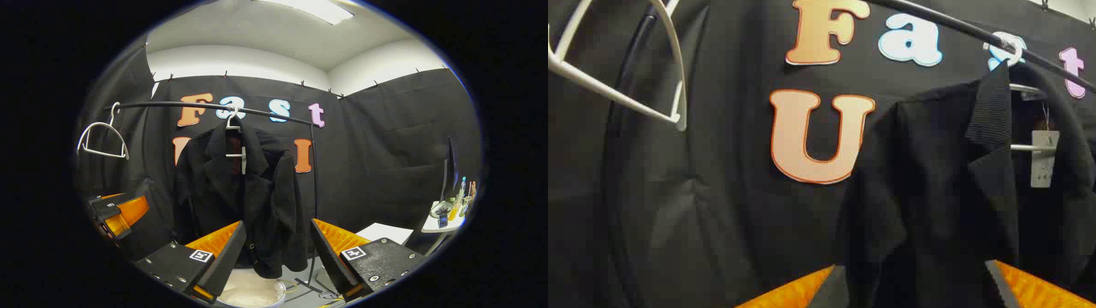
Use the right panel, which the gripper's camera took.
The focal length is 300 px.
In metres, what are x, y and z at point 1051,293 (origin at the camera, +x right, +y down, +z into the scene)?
(0.092, 0.075, 0.086)

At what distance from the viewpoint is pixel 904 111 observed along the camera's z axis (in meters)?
0.399

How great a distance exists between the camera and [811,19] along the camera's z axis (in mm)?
944

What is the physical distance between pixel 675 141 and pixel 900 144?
2.430 ft

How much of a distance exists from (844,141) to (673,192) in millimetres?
576

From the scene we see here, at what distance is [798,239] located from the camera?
0.907 meters

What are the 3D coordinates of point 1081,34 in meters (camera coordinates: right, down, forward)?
(1.151, -0.641, 0.846)

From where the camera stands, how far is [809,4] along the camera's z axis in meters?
0.950

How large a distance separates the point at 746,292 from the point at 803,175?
1.695ft

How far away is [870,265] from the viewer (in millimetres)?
377

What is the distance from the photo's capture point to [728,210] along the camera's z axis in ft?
3.059

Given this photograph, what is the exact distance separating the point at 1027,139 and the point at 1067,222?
153 mm

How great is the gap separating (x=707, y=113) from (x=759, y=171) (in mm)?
278

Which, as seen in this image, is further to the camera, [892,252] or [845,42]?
[845,42]

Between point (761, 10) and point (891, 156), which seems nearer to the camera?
point (891, 156)

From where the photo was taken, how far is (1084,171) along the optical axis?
248 mm

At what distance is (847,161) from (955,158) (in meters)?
0.556

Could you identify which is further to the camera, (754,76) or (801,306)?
(754,76)

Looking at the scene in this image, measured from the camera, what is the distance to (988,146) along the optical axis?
0.321 metres

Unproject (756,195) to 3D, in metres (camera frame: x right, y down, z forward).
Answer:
(-0.222, 0.150, 0.945)

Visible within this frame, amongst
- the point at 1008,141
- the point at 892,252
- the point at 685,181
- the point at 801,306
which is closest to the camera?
the point at 801,306

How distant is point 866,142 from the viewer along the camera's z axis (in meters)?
0.432

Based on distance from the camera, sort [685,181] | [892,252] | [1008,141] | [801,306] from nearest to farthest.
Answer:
1. [801,306]
2. [1008,141]
3. [892,252]
4. [685,181]
